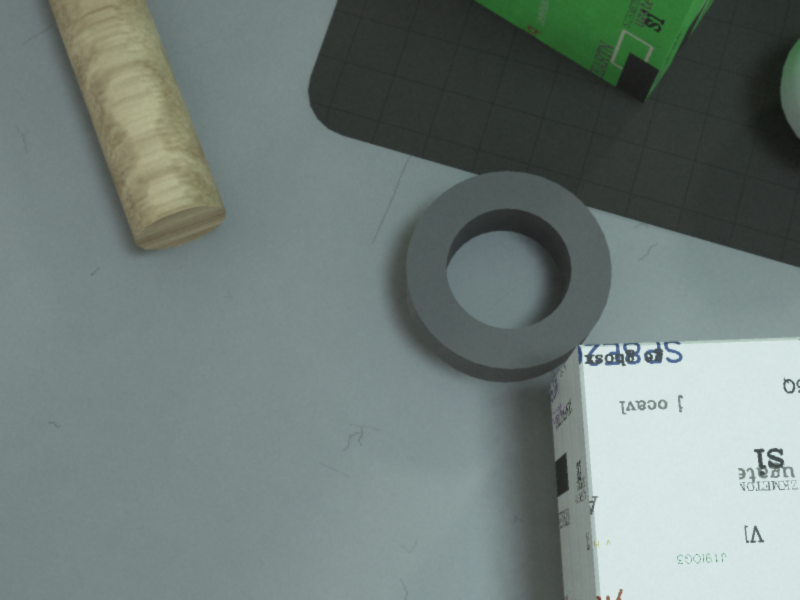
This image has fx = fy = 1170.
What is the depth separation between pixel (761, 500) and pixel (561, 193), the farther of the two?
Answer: 5.4 cm
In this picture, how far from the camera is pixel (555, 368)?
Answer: 31.2 cm
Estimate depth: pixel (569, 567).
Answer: 28.5 cm
